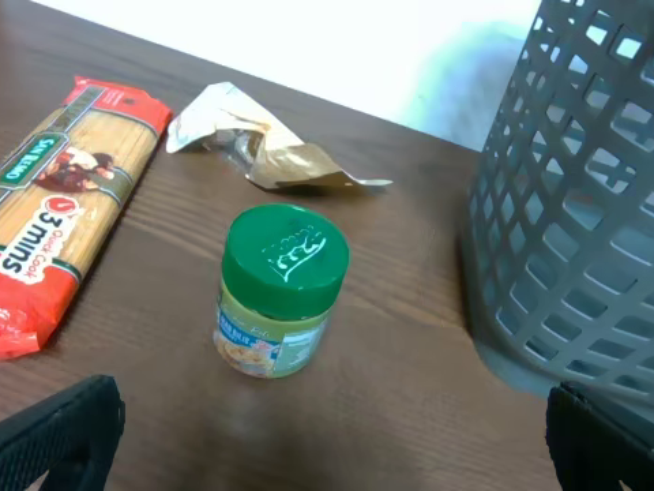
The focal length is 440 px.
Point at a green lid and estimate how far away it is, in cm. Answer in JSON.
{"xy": [284, 287], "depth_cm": 20.9}
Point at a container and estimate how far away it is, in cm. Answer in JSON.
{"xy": [631, 205], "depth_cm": 20.1}
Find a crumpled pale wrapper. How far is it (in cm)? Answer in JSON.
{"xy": [255, 135], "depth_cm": 40.4}
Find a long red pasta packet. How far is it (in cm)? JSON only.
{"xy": [26, 231], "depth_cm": 26.1}
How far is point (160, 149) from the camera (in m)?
0.413
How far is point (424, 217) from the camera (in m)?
0.449
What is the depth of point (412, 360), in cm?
30.5
